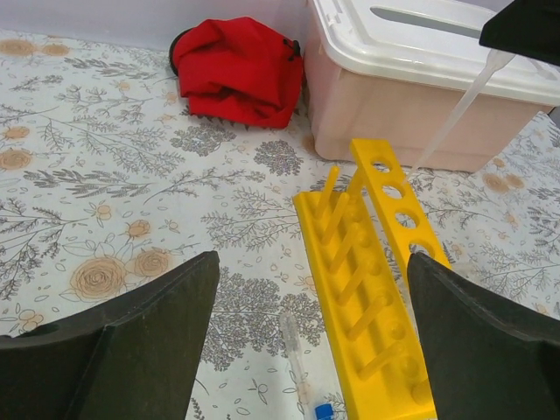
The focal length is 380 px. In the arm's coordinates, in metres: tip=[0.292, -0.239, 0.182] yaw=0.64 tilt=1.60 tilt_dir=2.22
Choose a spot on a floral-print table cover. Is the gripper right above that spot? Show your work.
Floral-print table cover: at (106, 185)
Where the gripper would land: (253, 392)
Offset right in the image ≈ -0.165 m
Offset up in the image ≈ 0.175 m
Image right, in the arm's axes = (cos(yaw), sin(yaw)) = (cos(0.64), sin(0.64)) = (0.802, 0.597)
Image up, in the arm's axes = (-sin(yaw), cos(yaw)) = (-0.597, 0.802)
Move = offset right · image right + offset up · image up = -0.165 · (0.802, 0.597) + 0.175 · (-0.597, 0.802) = (-0.237, 0.042) m
Target = tip + move = (0.292, -0.239) + (-0.237, 0.042) = (0.055, -0.197) m
Distance to move = √((-0.237)² + 0.042²) = 0.241 m
Lined up (within 0.02 m)? 0.241 ≥ 0.02, so no
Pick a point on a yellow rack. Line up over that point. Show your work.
Yellow rack: at (347, 288)
Where the gripper would land: (253, 392)
Offset right in the image ≈ 0.064 m
Offset up in the image ≈ 0.077 m
Image right, in the arm's axes = (cos(yaw), sin(yaw)) = (cos(0.64), sin(0.64)) = (0.802, 0.597)
Image up, in the arm's axes = (-sin(yaw), cos(yaw)) = (-0.597, 0.802)
Move = offset right · image right + offset up · image up = 0.064 · (0.802, 0.597) + 0.077 · (-0.597, 0.802) = (0.005, 0.100) m
Target = tip + move = (0.292, -0.239) + (0.005, 0.100) = (0.297, -0.139) m
Distance to move = √(0.005² + 0.100²) = 0.100 m
Lined up to begin with (within 0.02 m)? 0.100 ≥ 0.02, so no
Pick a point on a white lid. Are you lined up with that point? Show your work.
White lid: at (425, 54)
Where the gripper would land: (253, 392)
Offset right in the image ≈ 0.117 m
Offset up in the image ≈ 0.287 m
Image right, in the arm's axes = (cos(yaw), sin(yaw)) = (cos(0.64), sin(0.64)) = (0.802, 0.597)
Image up, in the arm's axes = (-sin(yaw), cos(yaw)) = (-0.597, 0.802)
Move = offset right · image right + offset up · image up = 0.117 · (0.802, 0.597) + 0.287 · (-0.597, 0.802) = (-0.078, 0.300) m
Target = tip + move = (0.292, -0.239) + (-0.078, 0.300) = (0.214, 0.061) m
Distance to move = √((-0.078)² + 0.300²) = 0.310 m
Lined up (within 0.02 m)? 0.310 ≥ 0.02, so no
